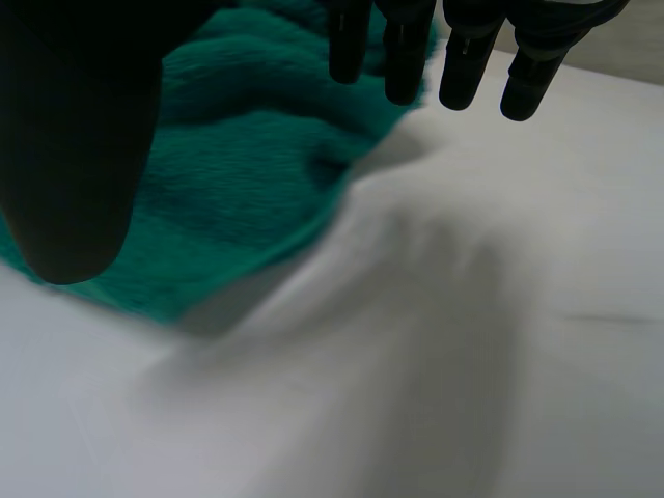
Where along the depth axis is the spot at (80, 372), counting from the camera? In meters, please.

0.15 meters

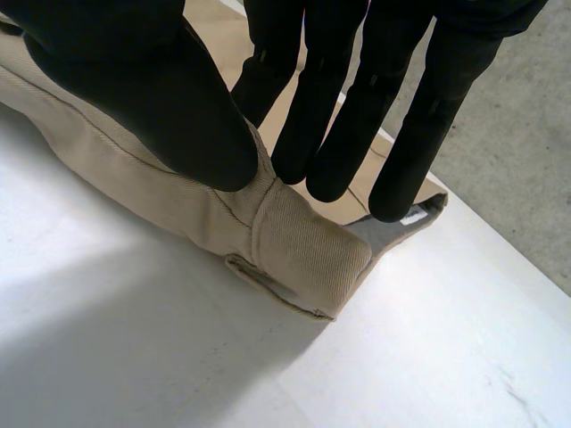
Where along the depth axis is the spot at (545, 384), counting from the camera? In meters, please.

0.28 meters

